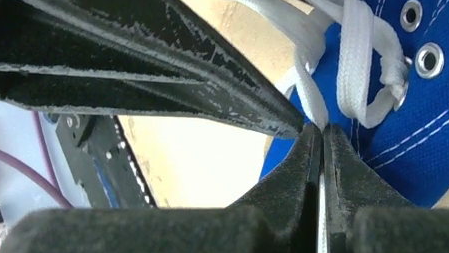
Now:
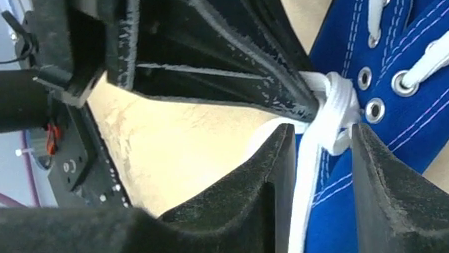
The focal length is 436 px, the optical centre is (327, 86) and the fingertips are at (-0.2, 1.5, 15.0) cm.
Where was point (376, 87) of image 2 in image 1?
[430, 28]
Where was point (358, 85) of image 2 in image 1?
[400, 26]
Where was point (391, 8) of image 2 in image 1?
out of view
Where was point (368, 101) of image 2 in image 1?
[419, 48]
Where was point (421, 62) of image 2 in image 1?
out of view
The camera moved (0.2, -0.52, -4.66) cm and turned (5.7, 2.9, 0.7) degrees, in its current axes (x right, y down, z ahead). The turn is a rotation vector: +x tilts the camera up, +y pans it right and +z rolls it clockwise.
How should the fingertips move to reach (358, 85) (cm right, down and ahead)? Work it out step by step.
Same point in image 1: (400, 26)
Lens distortion: small
With the camera's turn undone = (400, 26) rotated by (-5.7, -2.9, -0.7) degrees = (376, 69)
Shift in x = 376 − 358 = 18 px
Pixels from centre = 376 − 327 = 49 px
Depth = (focal length × move right − pixels from centre × move ahead) / shift = (436 × 0.2 − 49 × (-4.66)) / 18 = (87.2 − (-228.34)) / 18 = 315.54 / 18 = 17.5 cm
Right of the camera = (x − centre x) × depth / focal length = (358 − 327) × 17.5 / 436 = 1.2 cm
Down from the camera = (y − centre y) × depth / focal length = (85 − 86) × 17.5 / 436 = 0.0 cm
Offset = (right, down, depth) − fingertips = (1.2, 0.0, 17.5) − (-0.2, 1.5, 15.0) = (1.4, -1.5, 2.5) cm
Would the fingertips close on that exact spot? no
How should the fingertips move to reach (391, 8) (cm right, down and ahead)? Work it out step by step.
Same point in image 1: out of view, so can't triangulate
Estimated depth ≈ 16.6 cm
Right of the camera = (x − centre x) × depth / focal length = (391 − 327) × 16.6 / 436 = 2.4 cm
Down from the camera = (y − centre y) × depth / focal length = (8 − 86) × 16.6 / 436 = -3.0 cm
Offset = (right, down, depth) − fingertips = (2.4, -3.0, 16.6) − (-0.2, 1.5, 15.0) = (2.6, -4.5, 1.6) cm
Would the fingertips close on that exact spot? no
